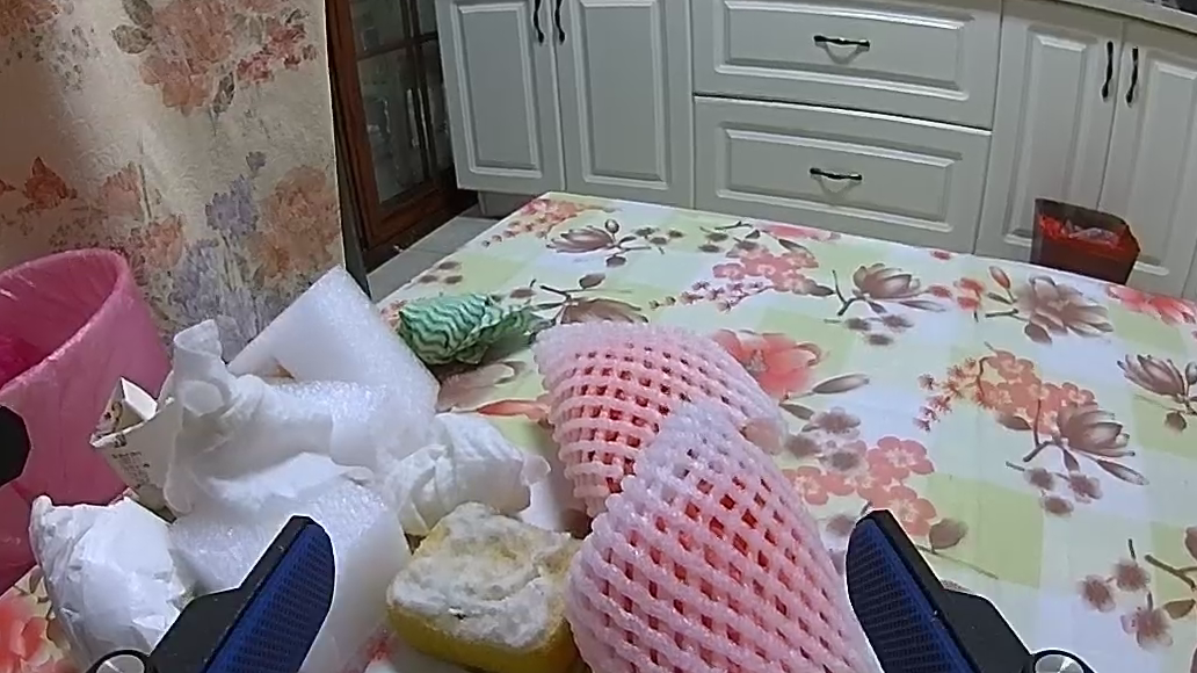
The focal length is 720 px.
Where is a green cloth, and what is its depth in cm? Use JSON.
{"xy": [448, 327], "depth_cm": 37.7}
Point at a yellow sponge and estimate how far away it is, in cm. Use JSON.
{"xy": [473, 599], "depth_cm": 21.8}
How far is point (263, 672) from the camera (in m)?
0.087
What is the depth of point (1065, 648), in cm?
20.2
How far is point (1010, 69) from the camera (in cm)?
130.9
